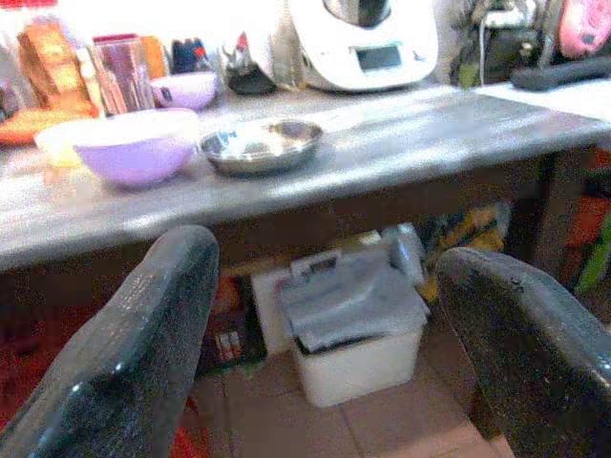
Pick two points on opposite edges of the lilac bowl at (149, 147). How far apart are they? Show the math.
Actual span ≈ 12.4 cm
Edge pixels: (79, 156), (197, 141)
Span in the image = √((197 - 79)² + (156 - 141)²) = 119 px
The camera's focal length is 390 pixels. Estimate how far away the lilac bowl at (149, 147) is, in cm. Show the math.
Depth = focal length × actual span / span in the image = 390 × 12.4 / 119 = 40.6 cm
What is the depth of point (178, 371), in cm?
7.4
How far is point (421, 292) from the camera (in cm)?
102.0
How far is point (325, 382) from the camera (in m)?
0.923
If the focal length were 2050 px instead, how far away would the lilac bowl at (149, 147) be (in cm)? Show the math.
Depth = focal length × actual span / span in the image = 2050 × 12.4 / 119 = 213.6 cm
